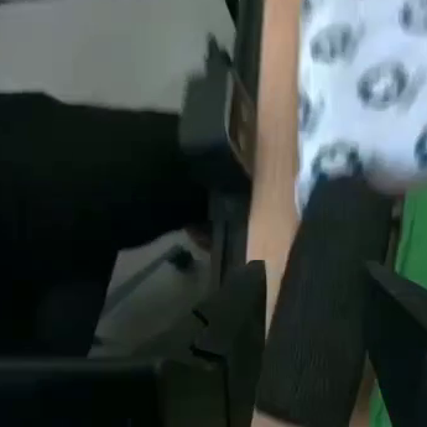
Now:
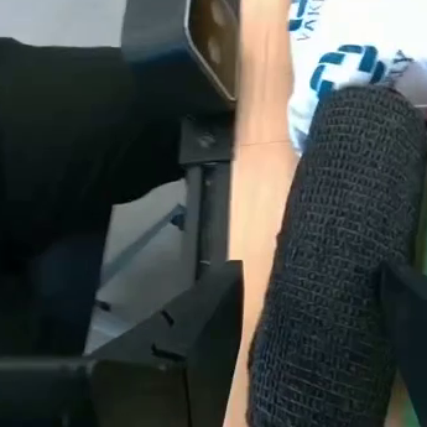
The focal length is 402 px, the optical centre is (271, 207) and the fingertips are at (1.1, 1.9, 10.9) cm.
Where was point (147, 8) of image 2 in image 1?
[199, 114]
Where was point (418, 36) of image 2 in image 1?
[386, 141]
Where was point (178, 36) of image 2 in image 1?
[221, 134]
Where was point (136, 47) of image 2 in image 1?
[191, 144]
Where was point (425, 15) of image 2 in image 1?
[390, 128]
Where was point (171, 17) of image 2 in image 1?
[216, 120]
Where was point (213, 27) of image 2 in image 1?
[241, 123]
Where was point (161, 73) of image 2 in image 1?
[204, 158]
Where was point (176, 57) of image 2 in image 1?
[217, 148]
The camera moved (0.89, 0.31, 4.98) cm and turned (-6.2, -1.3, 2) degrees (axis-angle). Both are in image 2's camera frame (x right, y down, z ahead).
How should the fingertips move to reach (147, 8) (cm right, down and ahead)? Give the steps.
In image 1: (199, 114)
Lens distortion: small
With the camera's turn undone = (199, 114) rotated by (6.2, 1.3, -2) degrees = (202, 70)
Disparity in y = 70 − 8 = 62 px
Pixels from centre = 70 − 207 = -137 px
Depth = (focal length × move down − pixels from centre × move ahead) ÷ disparity = (402 × 0.31 − (-137) × 4.98) ÷ 62 = (124.62 − (-682.26)) ÷ 62 = 806.88 ÷ 62 = 13.0 cm
Right of the camera = (x − centre x) × depth ÷ focal length = (147 − 271) × 13.0 ÷ 402 = -4.0 cm
Down from the camera = (y − centre y) × depth ÷ focal length = (8 − 207) × 13.0 ÷ 402 = -6.4 cm
Offset = (right, down, depth) − fingertips = (-4.0, -6.4, 13.0) − (1.1, 1.9, 10.9) = (-5.1, -8.3, 2.1) cm
Between the fingers? no
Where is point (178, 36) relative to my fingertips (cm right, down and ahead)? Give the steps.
In image 1: (221, 134)
Lens distortion: small
With the camera's turn undone = (221, 134) rotated by (6.2, 1.3, -2) degrees = (226, 90)
Disparity in y = 90 − 36 = 54 px
Pixels from centre = 90 − 207 = -117 px
Depth = (focal length × move down − pixels from centre × move ahead) ÷ disparity = (402 × 0.31 − (-117) × 4.98) ÷ 54 = (124.62 − (-582.66)) ÷ 54 = 707.28 ÷ 54 = 13.1 cm
Right of the camera = (x − centre x) × depth ÷ focal length = (178 − 271) × 13.1 ÷ 402 = -3.0 cm
Down from the camera = (y − centre y) × depth ÷ focal length = (36 − 207) × 13.1 ÷ 402 = -5.6 cm
Offset = (right, down, depth) − fingertips = (-3.0, -5.6, 13.1) − (1.1, 1.9, 10.9) = (-4.1, -7.5, 2.2) cm
Between the fingers? no
